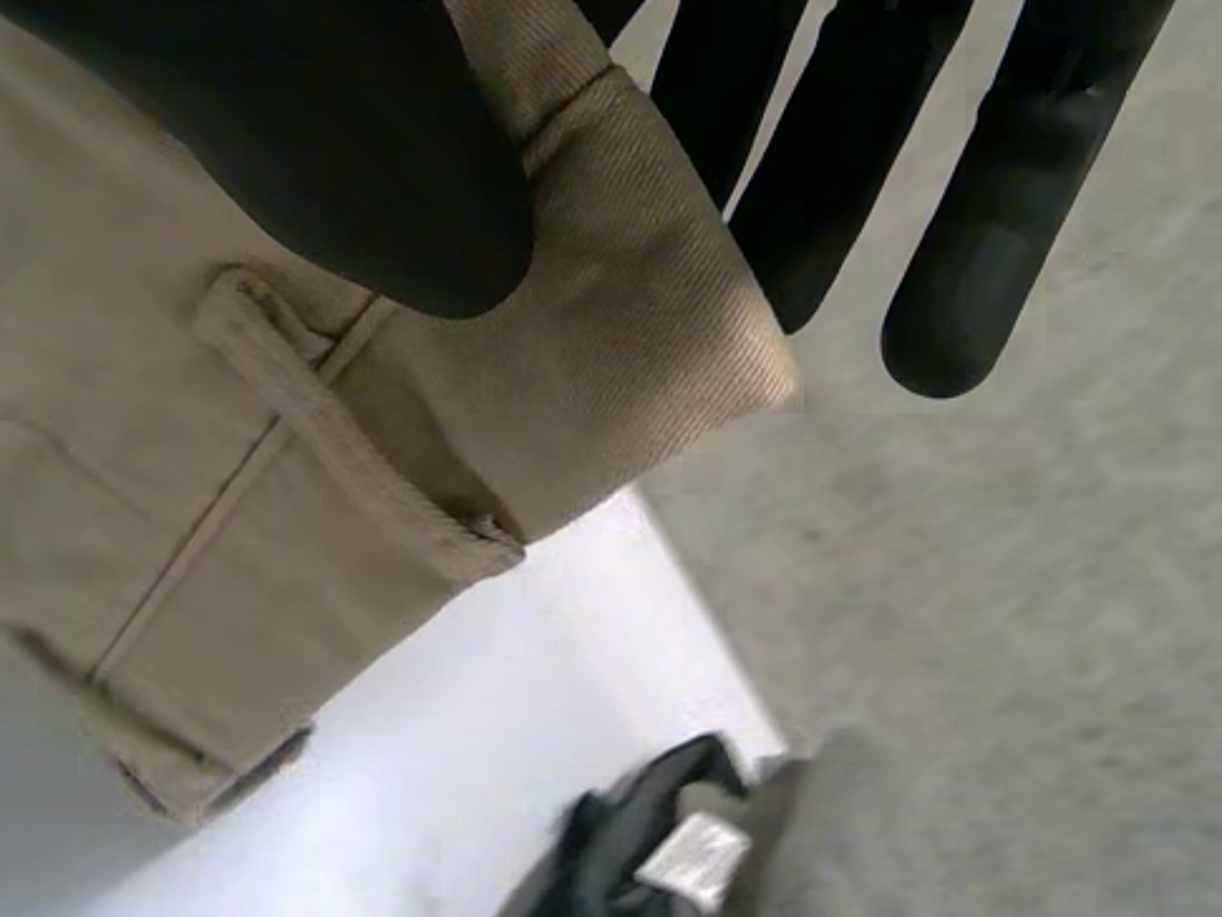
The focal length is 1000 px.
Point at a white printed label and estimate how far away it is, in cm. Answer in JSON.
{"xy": [696, 862], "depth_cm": 41.7}
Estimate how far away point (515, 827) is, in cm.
48.7
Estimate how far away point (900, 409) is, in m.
0.707
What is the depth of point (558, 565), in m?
0.646
